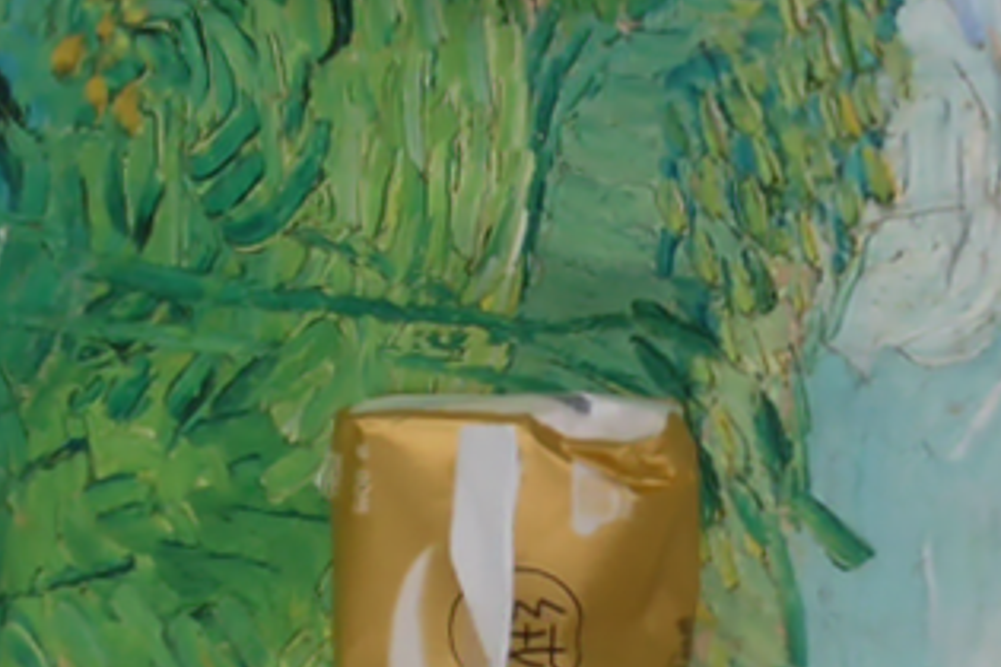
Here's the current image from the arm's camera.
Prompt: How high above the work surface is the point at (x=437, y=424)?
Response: It's 5.3 cm up.

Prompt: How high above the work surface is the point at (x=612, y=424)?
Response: It's 3.9 cm up.

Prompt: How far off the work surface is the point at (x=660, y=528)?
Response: It's 4.4 cm up.

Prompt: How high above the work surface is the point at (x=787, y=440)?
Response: It's 0.0 cm up.

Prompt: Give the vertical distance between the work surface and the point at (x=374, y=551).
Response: It's 5.6 cm up.

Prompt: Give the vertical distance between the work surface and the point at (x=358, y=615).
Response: Its height is 5.1 cm.

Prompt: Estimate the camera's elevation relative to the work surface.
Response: It's 40.9 cm up.

